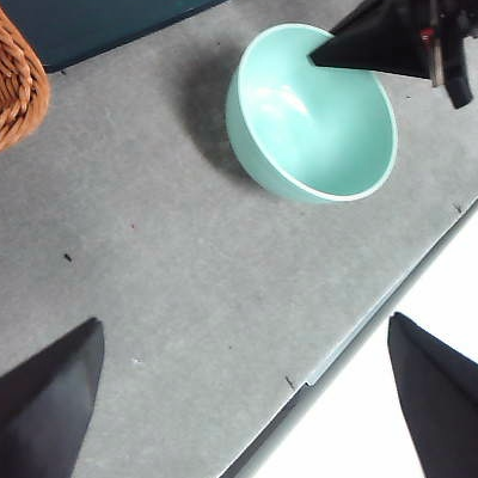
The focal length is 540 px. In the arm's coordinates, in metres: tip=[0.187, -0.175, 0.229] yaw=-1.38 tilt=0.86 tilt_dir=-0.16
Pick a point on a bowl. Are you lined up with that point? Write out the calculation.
Bowl: at (317, 133)
Going straight down, the gripper lands at: (110, 403)
Gap right in the picture ≈ 0.127 m
Gap up in the picture ≈ 0.190 m
Picture right, in the arm's axes = (cos(yaw), sin(yaw)) = (cos(-1.38), sin(-1.38)) = (0.190, -0.982)
Picture up, in the arm's axes = (-sin(yaw), cos(yaw)) = (0.982, 0.190)
Move = gap right × picture right + gap up × picture up = 0.127 × (0.190, -0.982) + 0.190 × (0.982, 0.190) = (0.211, -0.089) m
Goal = tip + move = (0.187, -0.175) + (0.211, -0.089) = (0.398, -0.264) m
Distance to move = √(0.211² + (-0.089)²) = 0.229 m
Lined up (within 0.02 m)? 0.229 ≥ 0.02, so no
